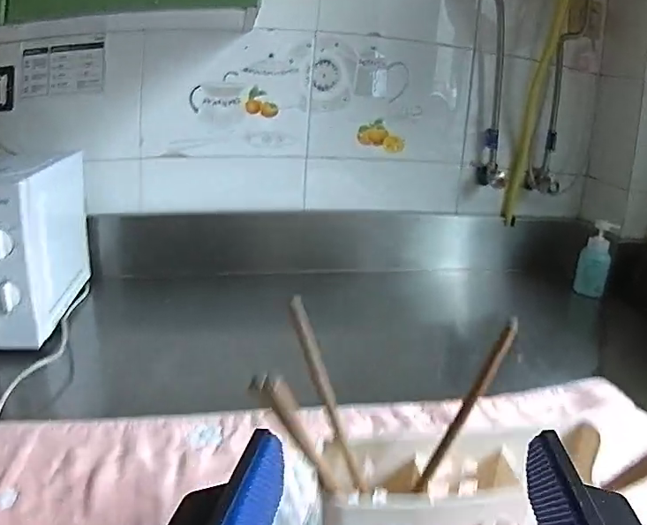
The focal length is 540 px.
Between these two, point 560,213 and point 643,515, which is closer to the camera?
point 643,515

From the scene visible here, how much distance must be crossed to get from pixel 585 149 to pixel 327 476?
43.95 inches

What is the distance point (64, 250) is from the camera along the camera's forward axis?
0.83 meters

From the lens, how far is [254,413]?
59.2 cm

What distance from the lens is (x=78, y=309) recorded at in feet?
2.89

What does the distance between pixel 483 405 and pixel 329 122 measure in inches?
25.56

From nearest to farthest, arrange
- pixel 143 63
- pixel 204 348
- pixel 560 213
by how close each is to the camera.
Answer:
1. pixel 204 348
2. pixel 143 63
3. pixel 560 213

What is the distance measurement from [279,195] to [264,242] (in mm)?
97

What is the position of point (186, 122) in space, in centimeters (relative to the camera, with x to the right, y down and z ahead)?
(-26.6, -26.9, 100.1)

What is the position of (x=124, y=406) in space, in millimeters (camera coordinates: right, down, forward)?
(-242, 165, 605)

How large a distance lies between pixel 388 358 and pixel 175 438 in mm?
334

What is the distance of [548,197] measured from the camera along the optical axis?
1160 mm

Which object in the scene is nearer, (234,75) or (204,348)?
(204,348)

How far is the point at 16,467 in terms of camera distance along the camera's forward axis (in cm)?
46.5

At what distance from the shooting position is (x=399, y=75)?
1.04 meters

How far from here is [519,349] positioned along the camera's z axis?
0.79 meters

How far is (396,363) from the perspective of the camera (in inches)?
29.23

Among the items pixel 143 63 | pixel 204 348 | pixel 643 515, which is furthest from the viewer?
pixel 143 63

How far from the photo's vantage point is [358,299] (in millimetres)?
965

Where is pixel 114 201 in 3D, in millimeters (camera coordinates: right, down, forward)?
(-416, -124, 1021)

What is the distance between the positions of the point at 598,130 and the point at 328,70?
24.42 inches

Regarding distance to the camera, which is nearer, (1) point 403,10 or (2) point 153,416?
(2) point 153,416

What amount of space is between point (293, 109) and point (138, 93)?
305 millimetres
